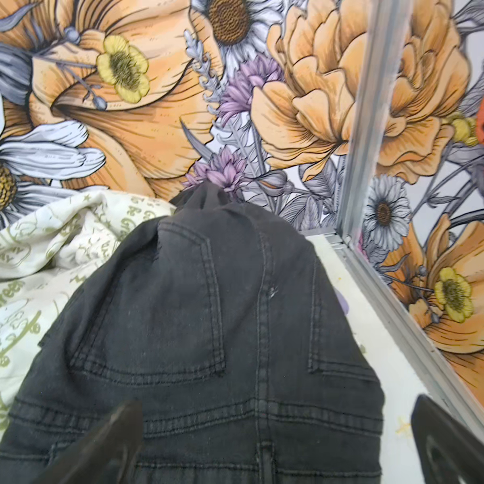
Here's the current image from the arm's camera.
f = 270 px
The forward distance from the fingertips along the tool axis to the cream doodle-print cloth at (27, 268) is 9 inches.
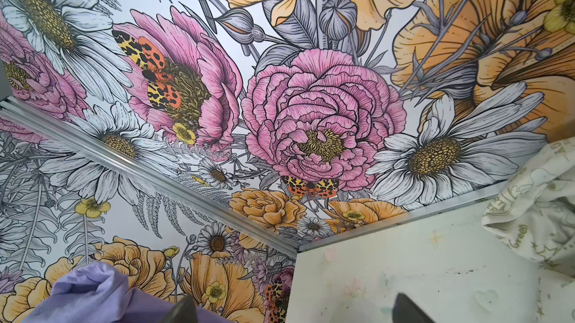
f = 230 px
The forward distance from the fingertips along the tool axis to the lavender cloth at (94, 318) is 5 inches.
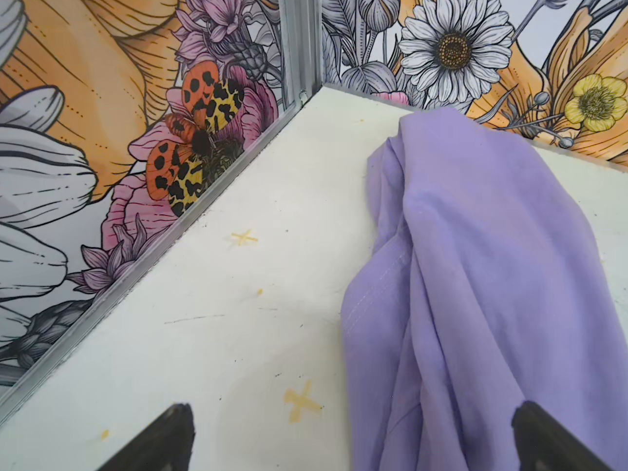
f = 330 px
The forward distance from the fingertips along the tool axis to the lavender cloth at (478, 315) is 3 inches.
